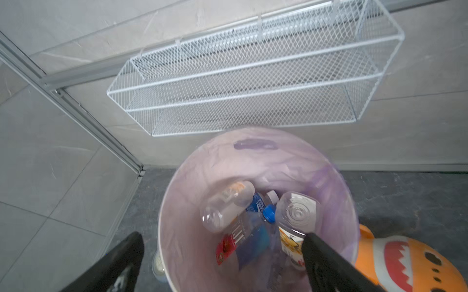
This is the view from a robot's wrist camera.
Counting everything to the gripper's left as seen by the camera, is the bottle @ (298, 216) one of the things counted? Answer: no
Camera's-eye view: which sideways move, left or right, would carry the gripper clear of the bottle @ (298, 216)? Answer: left
